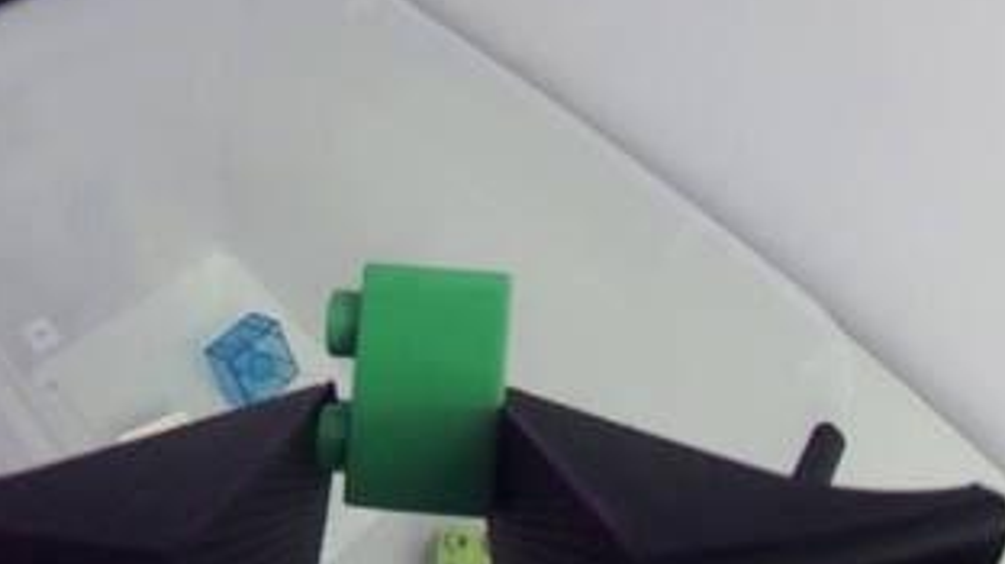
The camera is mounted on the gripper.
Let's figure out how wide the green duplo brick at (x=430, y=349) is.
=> 19 mm
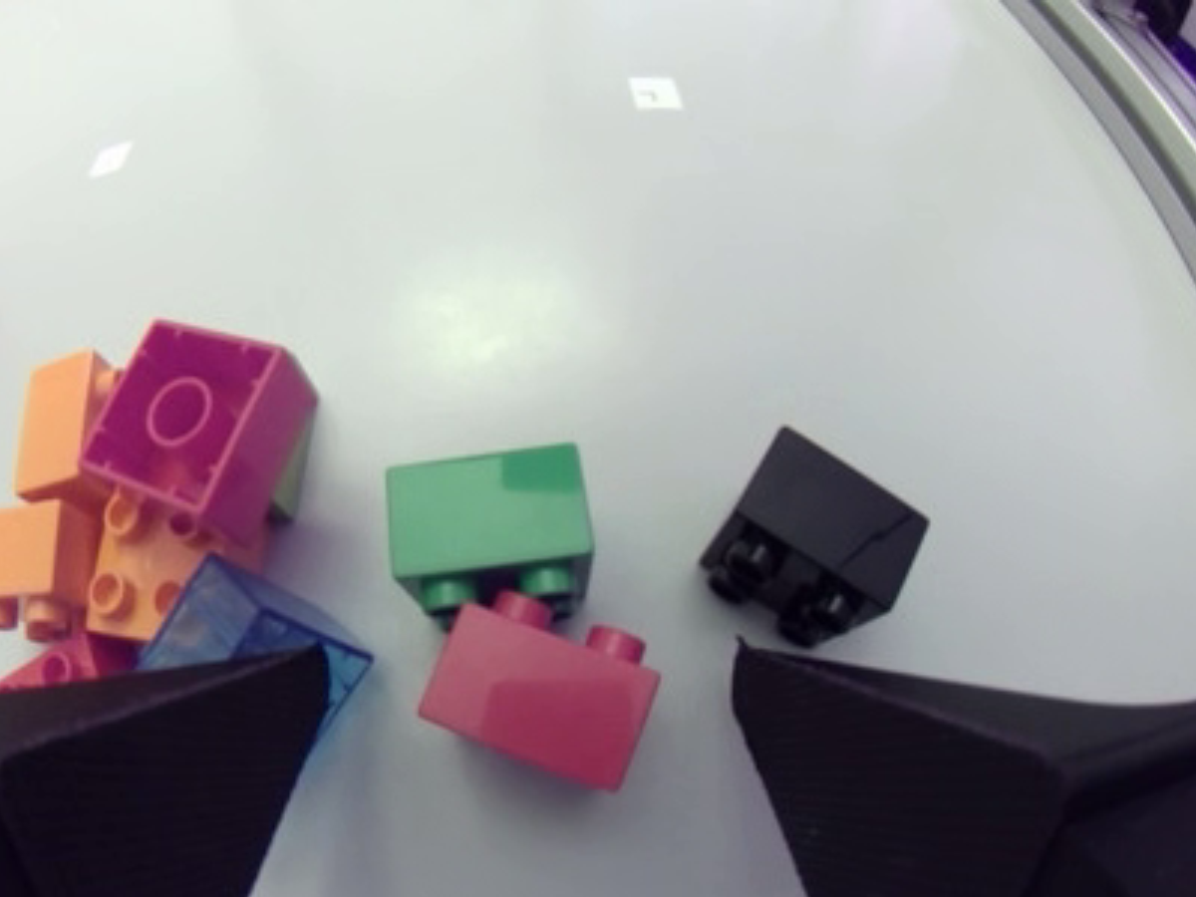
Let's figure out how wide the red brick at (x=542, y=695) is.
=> 19 mm
